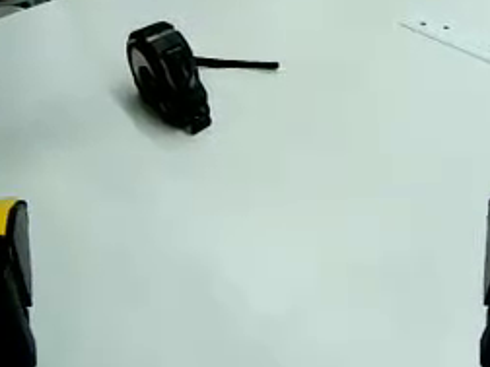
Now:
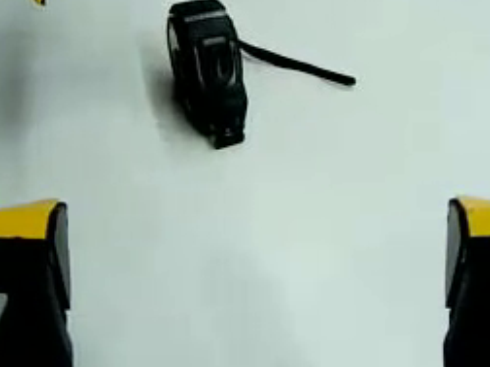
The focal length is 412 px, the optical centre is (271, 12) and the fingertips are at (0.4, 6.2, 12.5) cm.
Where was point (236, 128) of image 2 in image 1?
[203, 115]
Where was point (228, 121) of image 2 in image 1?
[196, 111]
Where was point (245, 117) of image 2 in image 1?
[208, 105]
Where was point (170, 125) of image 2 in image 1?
[149, 127]
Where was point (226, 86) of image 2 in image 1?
[189, 84]
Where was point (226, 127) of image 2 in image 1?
[196, 115]
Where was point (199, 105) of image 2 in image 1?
[174, 104]
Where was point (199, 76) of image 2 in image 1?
[169, 81]
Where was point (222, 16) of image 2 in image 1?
[173, 32]
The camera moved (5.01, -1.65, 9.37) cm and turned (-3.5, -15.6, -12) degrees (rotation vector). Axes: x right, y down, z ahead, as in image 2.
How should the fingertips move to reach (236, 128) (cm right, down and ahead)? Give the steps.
Same point in image 1: (203, 115)
Lens distortion: small
Corrected for the turn = (203, 115) rotated by (3.5, 15.6, 12) degrees = (298, 83)
Disparity in x = 298 - 236 = 62 px
Pixels from centre = 298 - 271 = 27 px
Depth = (focal length * move right - pixels from centre * move ahead) / disparity = (412 * 5.01 - 27 * 9.37) / 62 = (2064.12 - 252.99) / 62 = 1811.13 / 62 = 29.2 cm
Right of the camera ~ -2.6 cm
Down from the camera ~ 8.5 cm
From the fingertips = (right, down, depth) - fingertips = (-2.6, 8.5, 29.2) - (0.4, 6.2, 12.5) = (-3.0, 2.3, 16.7) cm
If I closed now, would that point be between the fingertips? no
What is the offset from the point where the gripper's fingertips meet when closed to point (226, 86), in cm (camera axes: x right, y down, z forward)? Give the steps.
Same point in image 1: (189, 84)
Lens distortion: small
Corrected for the turn = (189, 84) rotated by (3.5, 15.6, 12) degrees = (292, 51)
Disparity in x = 292 - 226 = 66 px
Pixels from centre = 292 - 271 = 21 px
Depth = (focal length * move right - pixels from centre * move ahead) / disparity = (412 * 5.01 - 21 * 9.37) / 66 = (2064.12 - 196.77) / 66 = 1867.35 / 66 = 28.3 cm
Right of the camera ~ -3.2 cm
Down from the camera ~ 5.2 cm
From the fingertips = (right, down, depth) - fingertips = (-3.2, 5.2, 28.3) - (0.4, 6.2, 12.5) = (-3.6, -1.0, 15.8) cm
If I closed now, would that point be between the fingertips? no
